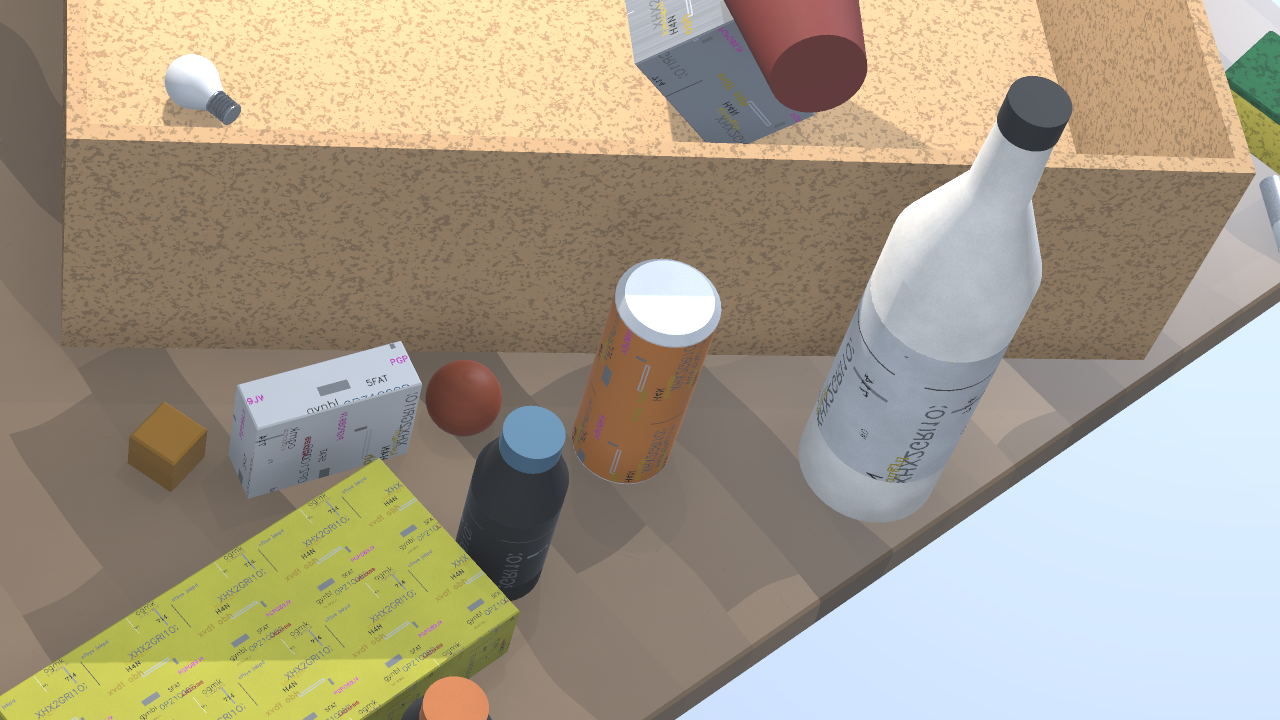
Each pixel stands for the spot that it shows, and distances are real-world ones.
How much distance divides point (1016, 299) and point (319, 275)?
353mm

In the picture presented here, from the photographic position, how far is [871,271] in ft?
4.607

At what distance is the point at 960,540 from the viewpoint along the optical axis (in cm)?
251.1

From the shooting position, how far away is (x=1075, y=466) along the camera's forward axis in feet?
8.487

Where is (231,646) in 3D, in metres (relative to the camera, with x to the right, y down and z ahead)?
(-0.192, 0.134, 1.248)

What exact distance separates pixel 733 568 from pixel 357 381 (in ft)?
0.720

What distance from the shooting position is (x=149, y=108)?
1.472m

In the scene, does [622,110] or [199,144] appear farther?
[622,110]

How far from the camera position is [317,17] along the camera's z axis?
5.029ft

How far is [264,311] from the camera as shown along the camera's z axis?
1.370 metres

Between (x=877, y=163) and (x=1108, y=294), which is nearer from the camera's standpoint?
(x=877, y=163)

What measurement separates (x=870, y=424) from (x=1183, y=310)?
28.1 cm

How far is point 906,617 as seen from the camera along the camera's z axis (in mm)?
2450

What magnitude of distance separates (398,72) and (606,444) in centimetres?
28.7

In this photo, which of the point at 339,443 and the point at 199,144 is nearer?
the point at 199,144

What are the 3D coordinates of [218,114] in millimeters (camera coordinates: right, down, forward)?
(-231, -135, 1458)

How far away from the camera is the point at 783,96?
1.369 meters
